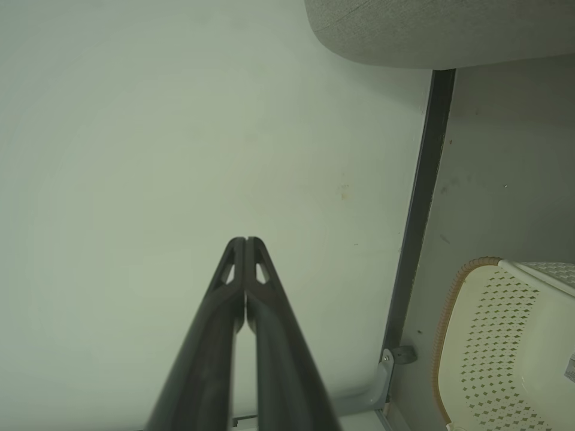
Q: Guess how far the basket at (527, 340) is from the lens. I need it in metres. Number only.
A: 0.497
Q: 0.2 m: is the point at (530, 102) farther than that from the camera? Write 1 for yes and 0 for no.
A: 1
Q: depth of the point at (260, 111)
I need it in metres. Number only.
A: 0.555
Q: Find how much deeper the point at (339, 315) is than the point at (528, 113) in this image. I need it in metres. Number only.
A: 0.286
Q: From this vantage point, how far off is the point at (390, 35) in metres? Number only.
A: 0.338
Q: How far off is the point at (481, 291) from whoever took this picture in metres? Number only.
A: 0.461
Q: In this photo, does the point at (255, 23) lie less than 0.86 m from the point the shot was taken from? Write 1 for yes and 0 for no.
A: 1
